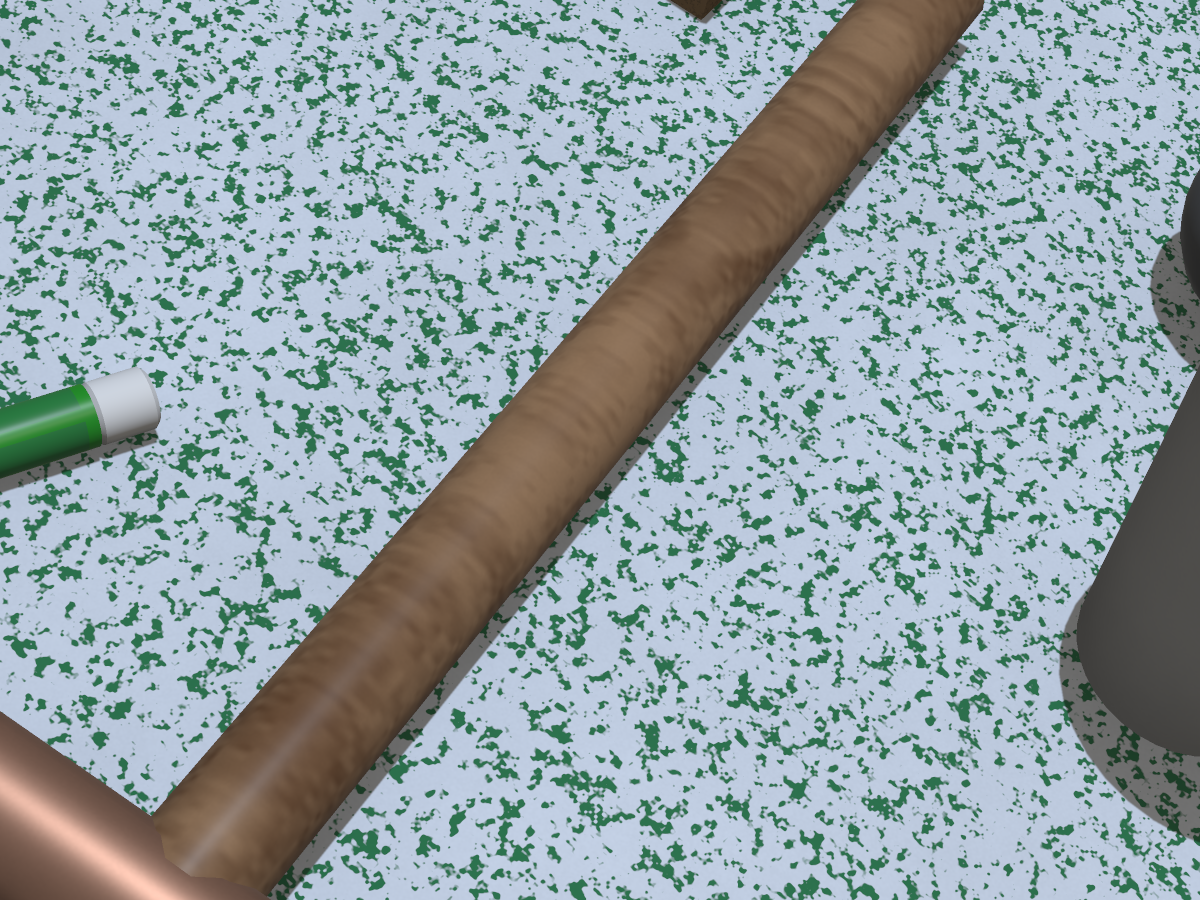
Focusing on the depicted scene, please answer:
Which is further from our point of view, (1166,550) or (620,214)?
(620,214)

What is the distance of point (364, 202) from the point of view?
0.525 metres

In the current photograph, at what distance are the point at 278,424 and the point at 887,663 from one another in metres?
0.133

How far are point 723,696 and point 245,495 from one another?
0.103 metres

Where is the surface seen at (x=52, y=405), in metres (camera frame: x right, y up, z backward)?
(-0.106, 0.009, -0.466)

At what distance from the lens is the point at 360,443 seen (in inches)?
19.29

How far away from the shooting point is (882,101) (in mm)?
543

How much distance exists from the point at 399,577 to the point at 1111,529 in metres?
0.162

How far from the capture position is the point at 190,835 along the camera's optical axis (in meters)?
0.408

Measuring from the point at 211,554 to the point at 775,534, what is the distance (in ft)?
0.379

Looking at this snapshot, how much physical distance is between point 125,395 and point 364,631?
75mm

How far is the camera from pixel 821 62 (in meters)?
0.542

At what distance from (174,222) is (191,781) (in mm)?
144

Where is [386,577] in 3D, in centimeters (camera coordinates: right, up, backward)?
(-4.0, -2.4, -44.5)

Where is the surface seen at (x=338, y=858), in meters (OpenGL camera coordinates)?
(-0.048, -0.075, -0.438)

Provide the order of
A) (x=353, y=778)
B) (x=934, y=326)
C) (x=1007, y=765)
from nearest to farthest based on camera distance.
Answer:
(x=353, y=778)
(x=1007, y=765)
(x=934, y=326)

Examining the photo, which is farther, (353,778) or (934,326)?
(934,326)

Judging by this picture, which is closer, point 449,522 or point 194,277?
point 449,522

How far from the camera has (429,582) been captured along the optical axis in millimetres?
445

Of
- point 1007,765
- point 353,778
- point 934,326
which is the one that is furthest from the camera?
point 934,326

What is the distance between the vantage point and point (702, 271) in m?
0.500

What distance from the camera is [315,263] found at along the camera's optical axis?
0.514m

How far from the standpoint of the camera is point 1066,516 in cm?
51.3
